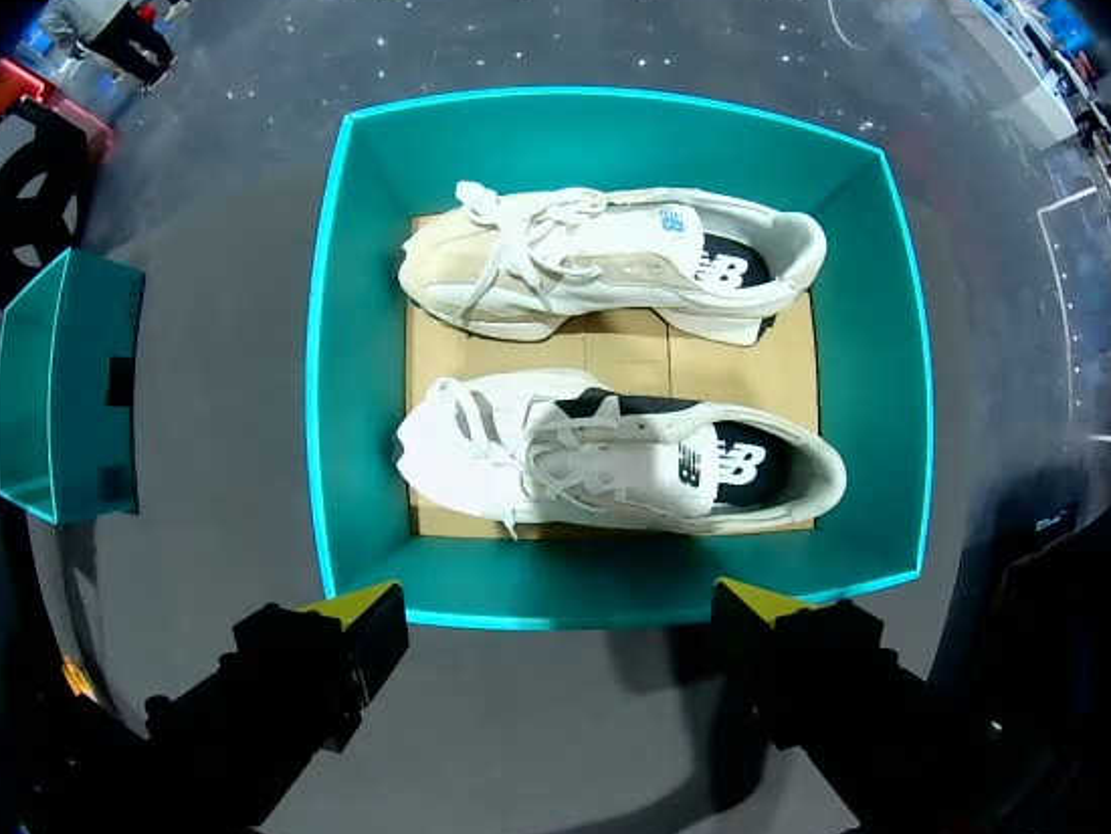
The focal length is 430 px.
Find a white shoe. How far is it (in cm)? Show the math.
Location: (621, 461)
Endpoints: (620, 393), (621, 529)
Span in the image = sqrt((621 - 620)**2 + (529 - 393)**2) = 136 px
Real span ~ 8.1 cm
Distance = focal length * real span / span in the image = 430 * 8.1 / 136 = 25.6 cm
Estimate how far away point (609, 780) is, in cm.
34.6
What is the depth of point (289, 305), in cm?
33.1
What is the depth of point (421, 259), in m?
0.261
